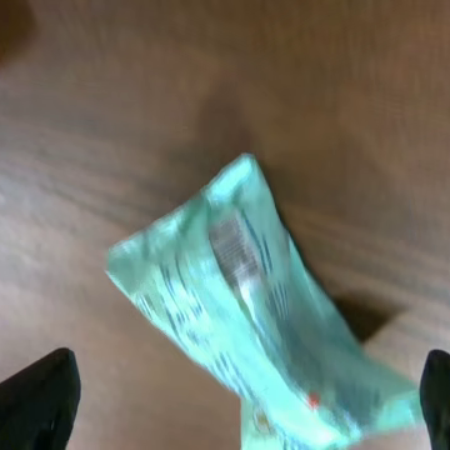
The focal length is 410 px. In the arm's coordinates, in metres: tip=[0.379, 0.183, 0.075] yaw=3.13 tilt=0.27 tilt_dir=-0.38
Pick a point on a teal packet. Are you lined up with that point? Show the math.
Teal packet: at (249, 326)
Where the gripper would land: (269, 311)
Offset right in the image ≈ -0.005 m
Offset up in the image ≈ -0.004 m
Image right, in the arm's axes = (cos(yaw), sin(yaw)) = (cos(3.13), sin(3.13)) = (-1.000, 0.012)
Image up, in the arm's axes = (-sin(yaw), cos(yaw)) = (-0.012, -1.000)
Move = offset right · image right + offset up · image up = -0.005 · (-1.000, 0.012) + (-0.004) · (-0.012, -1.000) = (0.005, 0.004) m
New position = tip + move = (0.379, 0.183) + (0.005, 0.004) = (0.384, 0.187) m
Length of the move = √(0.005² + 0.004²) = 0.006 m
Lined up (within 0.02 m)? 0.006 < 0.02, so yes
